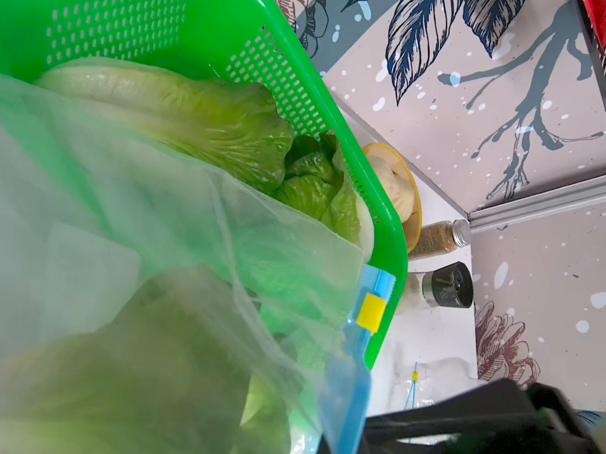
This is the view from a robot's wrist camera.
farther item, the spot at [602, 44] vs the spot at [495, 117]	spot at [495, 117]
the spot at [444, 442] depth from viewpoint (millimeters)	162
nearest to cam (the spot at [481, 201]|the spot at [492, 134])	spot at [492, 134]
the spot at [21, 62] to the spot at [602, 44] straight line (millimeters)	473
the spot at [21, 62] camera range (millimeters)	239
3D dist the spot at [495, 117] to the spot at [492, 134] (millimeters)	45
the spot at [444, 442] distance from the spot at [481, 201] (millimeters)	828
